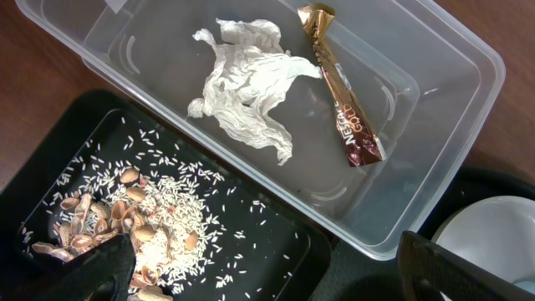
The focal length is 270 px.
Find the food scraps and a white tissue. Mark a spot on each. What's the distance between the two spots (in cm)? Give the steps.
Food scraps: at (151, 216), depth ≈ 26.6 cm
White tissue: at (247, 88), depth ≈ 24.8 cm
Difference across the image ≈ 15.5 cm
Depth difference = 26.6 - 24.8 = 1.8 cm
Straight-line distance = √(difference across the image² + depth difference²) = √(15.5² + 1.8²) = 15.6 cm
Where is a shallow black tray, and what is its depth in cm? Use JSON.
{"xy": [50, 167], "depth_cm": 25.6}
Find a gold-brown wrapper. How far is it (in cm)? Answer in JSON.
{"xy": [343, 101], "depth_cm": 26.9}
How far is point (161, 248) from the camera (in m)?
0.262
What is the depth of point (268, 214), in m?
0.284
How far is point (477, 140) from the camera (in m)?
0.320
